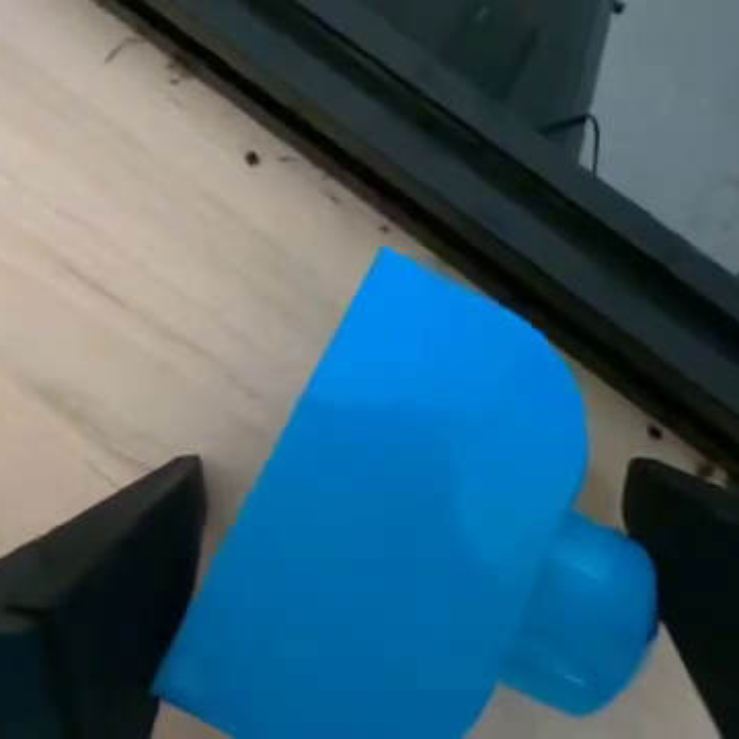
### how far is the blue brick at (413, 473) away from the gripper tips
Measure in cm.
3.9 cm.

